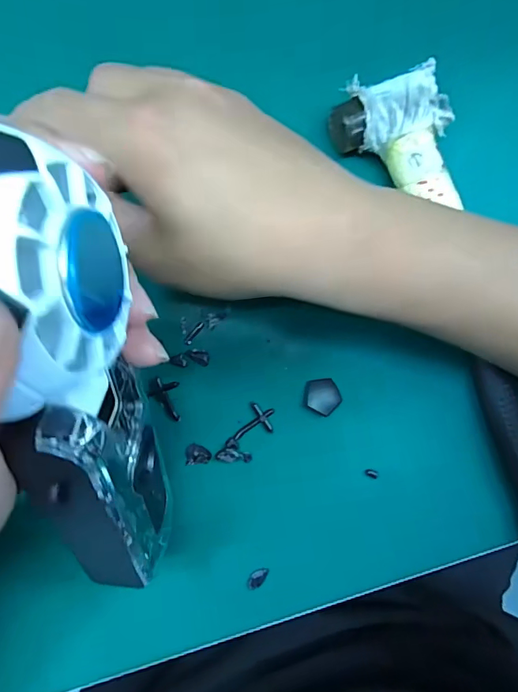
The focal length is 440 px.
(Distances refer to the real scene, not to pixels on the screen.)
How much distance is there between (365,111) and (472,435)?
179mm

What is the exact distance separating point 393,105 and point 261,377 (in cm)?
14.9

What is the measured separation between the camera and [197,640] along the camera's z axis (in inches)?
8.94

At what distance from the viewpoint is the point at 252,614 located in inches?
8.97

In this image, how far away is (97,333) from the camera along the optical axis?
0.338ft

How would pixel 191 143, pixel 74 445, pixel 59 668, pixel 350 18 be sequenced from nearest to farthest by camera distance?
1. pixel 74 445
2. pixel 191 143
3. pixel 59 668
4. pixel 350 18

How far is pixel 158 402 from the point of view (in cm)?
22.2

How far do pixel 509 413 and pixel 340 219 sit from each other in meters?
0.14

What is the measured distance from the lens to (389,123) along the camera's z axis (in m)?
0.22

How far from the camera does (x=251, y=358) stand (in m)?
0.23

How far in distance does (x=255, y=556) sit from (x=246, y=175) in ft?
0.61

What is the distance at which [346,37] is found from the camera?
17.85 inches

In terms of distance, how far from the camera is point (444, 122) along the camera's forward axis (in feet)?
0.72

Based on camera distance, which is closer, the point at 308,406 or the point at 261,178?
the point at 261,178

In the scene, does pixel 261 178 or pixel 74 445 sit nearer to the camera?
pixel 74 445

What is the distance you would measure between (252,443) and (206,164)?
0.448ft

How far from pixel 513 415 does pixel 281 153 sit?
0.18 m

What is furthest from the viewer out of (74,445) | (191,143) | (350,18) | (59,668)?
(350,18)

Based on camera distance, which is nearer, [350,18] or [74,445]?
[74,445]

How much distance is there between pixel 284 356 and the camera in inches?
9.22

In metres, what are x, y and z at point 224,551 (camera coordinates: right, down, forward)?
(-0.018, 0.105, 0.228)

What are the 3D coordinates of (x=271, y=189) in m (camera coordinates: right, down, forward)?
(0.005, -0.057, 0.163)

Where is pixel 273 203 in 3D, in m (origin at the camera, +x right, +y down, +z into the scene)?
(0.005, -0.052, 0.163)
